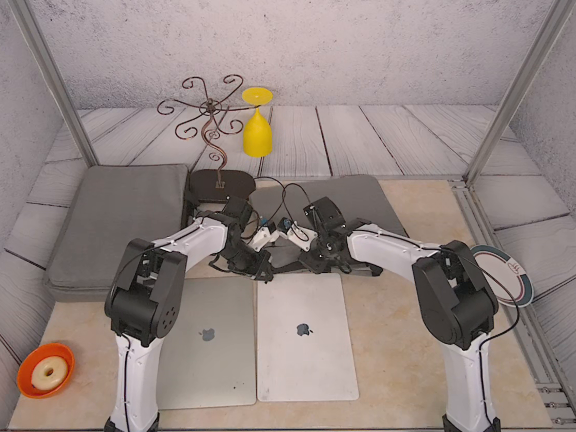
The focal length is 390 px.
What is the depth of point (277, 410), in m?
0.806
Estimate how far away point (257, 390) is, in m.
0.816
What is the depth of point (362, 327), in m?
0.914
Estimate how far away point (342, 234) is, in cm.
73.9
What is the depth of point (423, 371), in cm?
85.1
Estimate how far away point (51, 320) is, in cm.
93.7
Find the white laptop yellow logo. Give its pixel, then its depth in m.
(305, 351), 0.870 m
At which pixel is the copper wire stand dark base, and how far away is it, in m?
(220, 184), 1.192 m
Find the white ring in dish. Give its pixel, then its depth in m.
(43, 381), 0.809 m
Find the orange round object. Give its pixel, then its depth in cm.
(45, 369), 82.2 cm
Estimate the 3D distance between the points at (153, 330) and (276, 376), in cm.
38.8
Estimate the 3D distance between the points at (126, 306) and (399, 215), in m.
0.812
